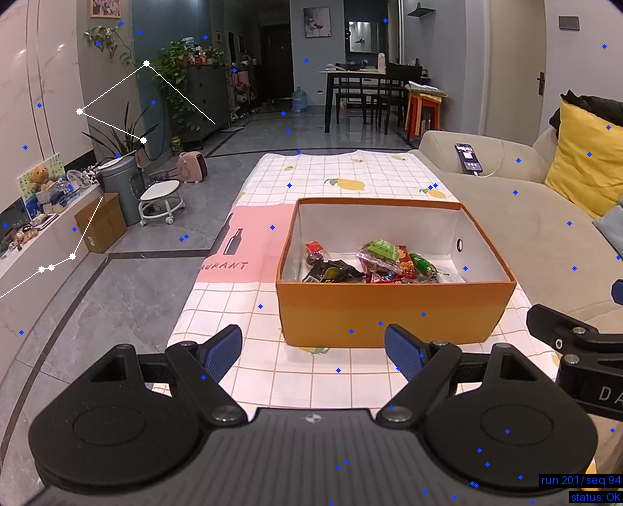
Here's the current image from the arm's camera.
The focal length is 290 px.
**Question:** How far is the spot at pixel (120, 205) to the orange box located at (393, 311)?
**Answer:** Roughly 1.73 m.

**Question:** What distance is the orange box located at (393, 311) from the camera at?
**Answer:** Roughly 0.33 m.

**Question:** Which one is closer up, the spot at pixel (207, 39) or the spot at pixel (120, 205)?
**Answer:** The spot at pixel (120, 205).

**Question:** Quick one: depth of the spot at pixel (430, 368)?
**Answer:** Roughly 0.08 m.

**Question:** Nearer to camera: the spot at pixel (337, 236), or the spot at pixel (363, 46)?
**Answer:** The spot at pixel (337, 236).

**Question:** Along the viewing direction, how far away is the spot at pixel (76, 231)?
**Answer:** Roughly 1.24 m.

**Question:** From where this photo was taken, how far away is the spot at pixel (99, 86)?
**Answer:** Roughly 1.45 m.

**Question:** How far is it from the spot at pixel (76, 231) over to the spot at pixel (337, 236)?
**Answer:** Roughly 1.56 m.

